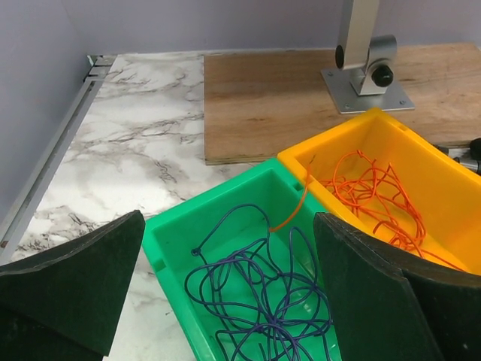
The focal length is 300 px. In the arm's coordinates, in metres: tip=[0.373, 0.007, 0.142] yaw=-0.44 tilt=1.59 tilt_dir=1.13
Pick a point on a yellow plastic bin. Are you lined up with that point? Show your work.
Yellow plastic bin: pixel (441, 188)
Going straight down, the gripper lands at: (236, 303)
Gap right in the image ≈ 0.175 m
Gap up in the image ≈ 0.075 m
Image right, in the arm's axes = (cos(yaw), sin(yaw)) = (cos(-0.44), sin(-0.44)) = (0.905, -0.426)
Image up, in the arm's axes = (-sin(yaw), cos(yaw)) = (0.426, 0.905)
Move = gap right × image right + gap up × image up = 0.175 × (0.905, -0.426) + 0.075 × (0.426, 0.905) = (0.190, -0.007) m
Target = tip + move = (0.373, 0.007) + (0.190, -0.007) = (0.563, 0.000) m
Length of the move = √(0.190² + (-0.007)²) = 0.190 m
Lined up (within 0.02 m)? 0.190 ≥ 0.02, so no
